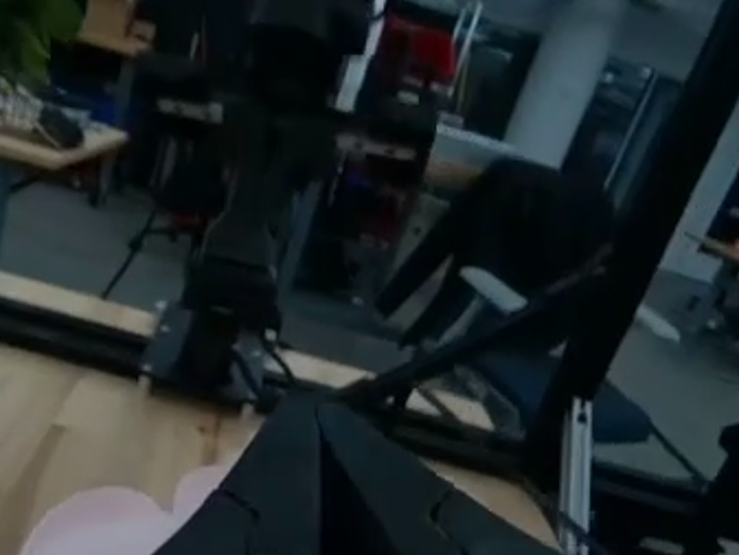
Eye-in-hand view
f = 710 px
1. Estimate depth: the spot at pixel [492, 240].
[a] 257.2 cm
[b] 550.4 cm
a
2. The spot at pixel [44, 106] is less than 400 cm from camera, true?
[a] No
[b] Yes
b
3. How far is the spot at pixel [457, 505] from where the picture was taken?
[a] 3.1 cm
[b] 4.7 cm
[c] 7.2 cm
c
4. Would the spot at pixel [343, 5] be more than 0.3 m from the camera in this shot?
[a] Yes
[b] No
a
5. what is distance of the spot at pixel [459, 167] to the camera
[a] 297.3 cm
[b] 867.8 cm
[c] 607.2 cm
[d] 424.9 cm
a
